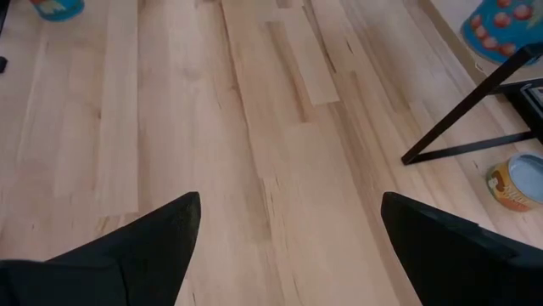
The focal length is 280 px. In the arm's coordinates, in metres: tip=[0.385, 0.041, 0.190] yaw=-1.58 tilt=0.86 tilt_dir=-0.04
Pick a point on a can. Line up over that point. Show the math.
Can: pixel (515, 175)
Where the gripper would land: (272, 265)
Error right in the picture ≈ 0.282 m
Error up in the picture ≈ 0.095 m
Picture right, in the arm's axes = (cos(yaw), sin(yaw)) = (cos(-1.58), sin(-1.58)) = (-0.009, -1.000)
Picture up, in the arm's axes = (-sin(yaw), cos(yaw)) = (1.000, -0.009)
Move = error right · picture right + error up · picture up = 0.282 · (-0.009, -1.000) + 0.095 · (1.000, -0.009) = (0.092, -0.283) m
Target = tip + move = (0.385, 0.041) + (0.092, -0.283) = (0.477, -0.242) m
Distance to move = √(0.092² + (-0.283)²) = 0.298 m
Lined up to begin with (within 0.02 m)? 0.298 ≥ 0.02, so no
